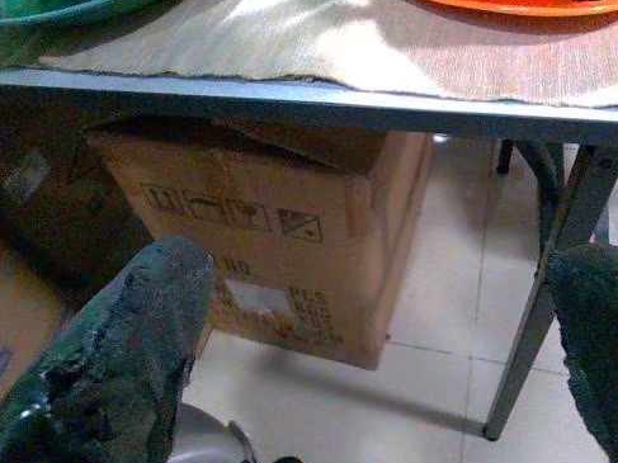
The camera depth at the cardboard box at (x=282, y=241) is 0.63 m.
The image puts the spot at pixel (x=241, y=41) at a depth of 0.30 m.
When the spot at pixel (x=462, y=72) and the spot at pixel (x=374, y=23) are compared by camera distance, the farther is the spot at pixel (x=374, y=23).
